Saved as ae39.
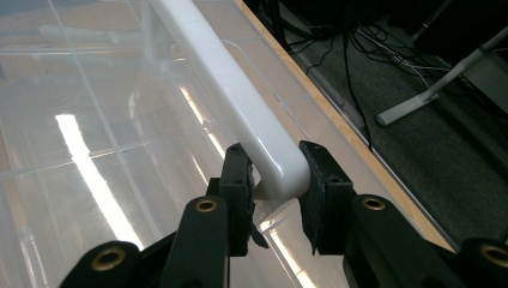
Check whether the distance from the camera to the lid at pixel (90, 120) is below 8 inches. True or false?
false

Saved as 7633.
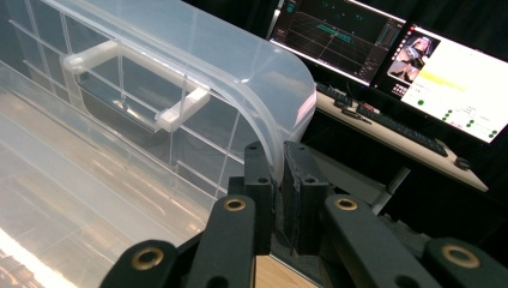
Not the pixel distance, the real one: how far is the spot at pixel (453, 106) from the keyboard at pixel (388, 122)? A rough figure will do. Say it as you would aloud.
fourteen inches

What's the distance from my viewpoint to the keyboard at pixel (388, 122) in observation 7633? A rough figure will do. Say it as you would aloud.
fifty inches

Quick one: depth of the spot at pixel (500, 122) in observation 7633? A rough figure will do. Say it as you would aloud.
forty-nine inches

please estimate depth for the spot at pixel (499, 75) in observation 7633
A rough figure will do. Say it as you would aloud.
forty-seven inches

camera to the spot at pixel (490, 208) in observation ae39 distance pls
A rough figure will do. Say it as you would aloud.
forty-nine inches

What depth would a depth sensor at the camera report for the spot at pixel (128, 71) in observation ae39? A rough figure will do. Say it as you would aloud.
fourteen inches

